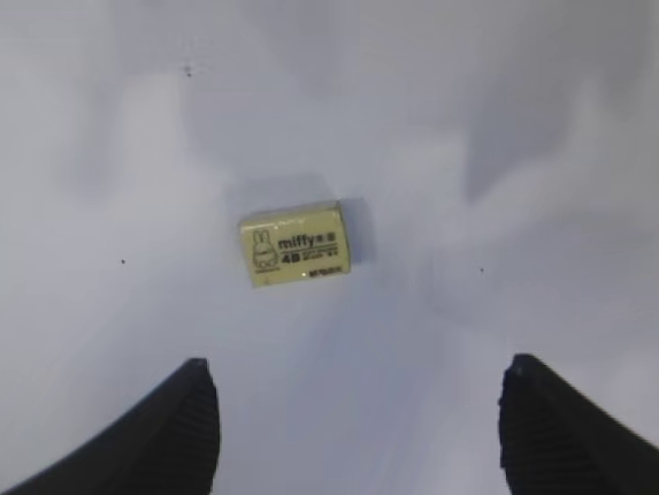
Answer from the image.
the eraser len - 3.3 cm
the eraser breadth - 2.3 cm
the eraser distance from lens - 17.6 cm
